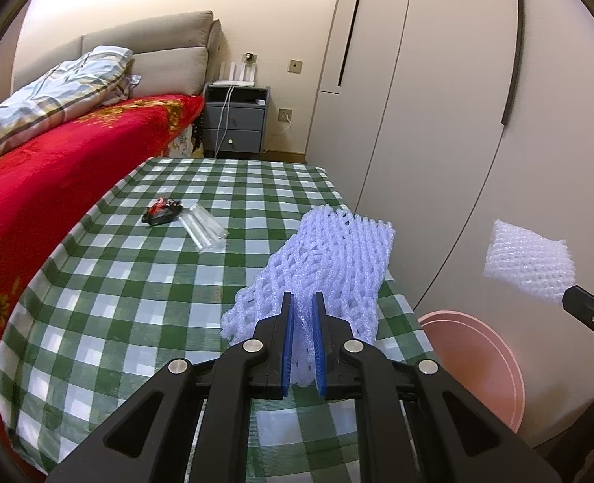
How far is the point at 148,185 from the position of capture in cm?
42.5

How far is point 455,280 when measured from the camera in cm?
41.1

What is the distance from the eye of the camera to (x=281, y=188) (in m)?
0.492

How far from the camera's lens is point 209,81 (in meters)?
1.096

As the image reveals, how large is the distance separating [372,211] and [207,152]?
2.964ft

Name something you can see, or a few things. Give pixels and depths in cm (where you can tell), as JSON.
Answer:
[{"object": "green-checked table", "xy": [107, 297], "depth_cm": 20.6}, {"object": "clear packet", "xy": [204, 231]}]

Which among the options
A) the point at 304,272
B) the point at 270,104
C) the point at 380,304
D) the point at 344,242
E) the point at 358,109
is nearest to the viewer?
the point at 304,272

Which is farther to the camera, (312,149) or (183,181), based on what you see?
(312,149)

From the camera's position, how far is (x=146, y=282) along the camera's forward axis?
0.239 metres

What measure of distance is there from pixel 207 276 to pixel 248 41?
1528mm

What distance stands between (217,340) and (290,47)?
162.3 cm

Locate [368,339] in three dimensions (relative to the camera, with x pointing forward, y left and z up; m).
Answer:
(0.126, -0.040, -0.056)

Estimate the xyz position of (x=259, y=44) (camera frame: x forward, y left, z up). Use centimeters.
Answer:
(112.0, 24.1, 121.6)

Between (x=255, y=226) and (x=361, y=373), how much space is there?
1.044 ft

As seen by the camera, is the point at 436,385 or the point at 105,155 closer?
the point at 436,385

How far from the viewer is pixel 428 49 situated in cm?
40.6

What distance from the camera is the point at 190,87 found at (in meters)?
0.949

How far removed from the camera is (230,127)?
1110 mm
